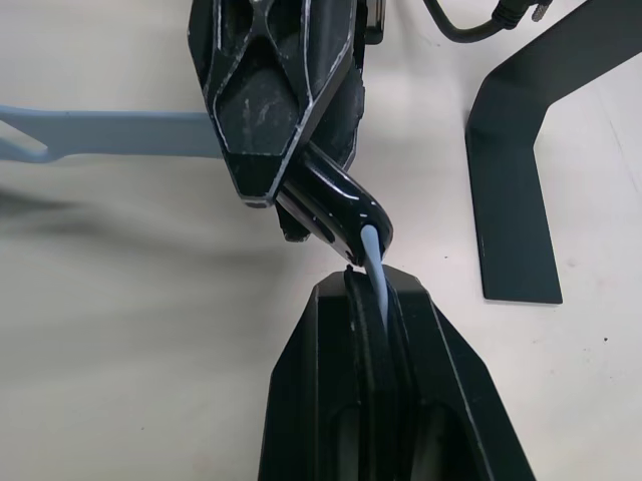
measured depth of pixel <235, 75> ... 66 mm
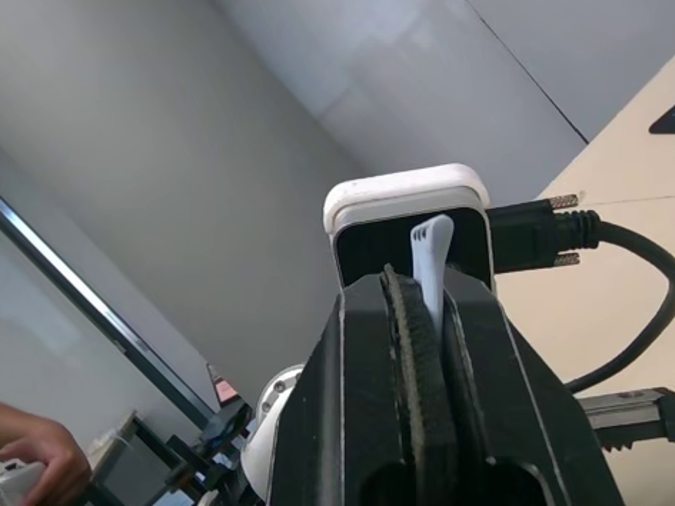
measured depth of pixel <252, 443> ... 271 mm
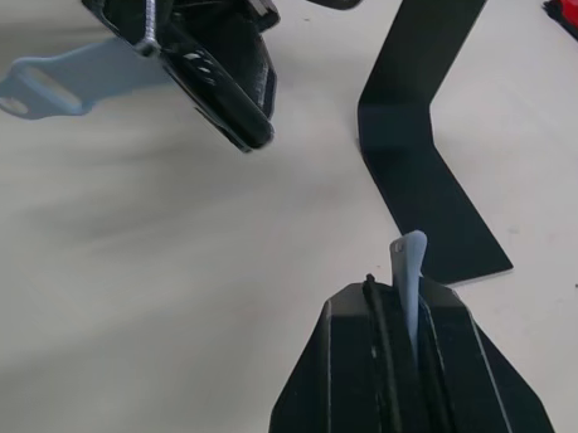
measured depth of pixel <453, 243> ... 252 mm
